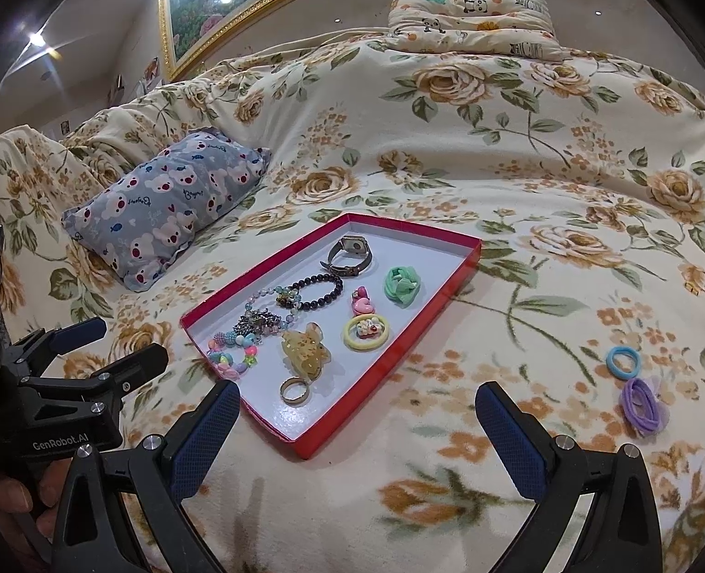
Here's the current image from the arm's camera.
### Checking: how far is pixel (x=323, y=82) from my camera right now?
23.2 inches.

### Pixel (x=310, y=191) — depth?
25.9 inches.

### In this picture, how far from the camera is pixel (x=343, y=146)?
24.4 inches.

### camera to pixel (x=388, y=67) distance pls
20.2 inches.

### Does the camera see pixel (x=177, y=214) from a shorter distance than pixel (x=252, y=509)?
No.

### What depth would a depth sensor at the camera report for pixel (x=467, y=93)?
18.7 inches.

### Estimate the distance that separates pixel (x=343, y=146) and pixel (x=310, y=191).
5.4 inches.

